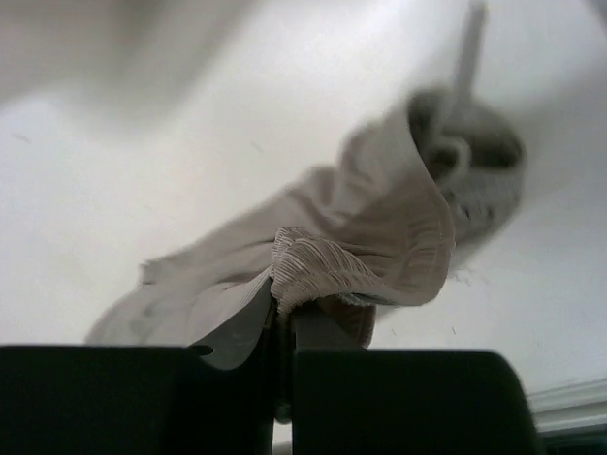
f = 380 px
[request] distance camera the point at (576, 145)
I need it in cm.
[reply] 20.4cm
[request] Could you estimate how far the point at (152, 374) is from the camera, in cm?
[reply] 3.1cm
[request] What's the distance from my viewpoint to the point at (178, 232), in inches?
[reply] 14.4in
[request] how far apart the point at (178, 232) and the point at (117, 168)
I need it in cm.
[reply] 8.1cm
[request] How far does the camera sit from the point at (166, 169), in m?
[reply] 0.328m
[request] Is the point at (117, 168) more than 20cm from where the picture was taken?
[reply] yes
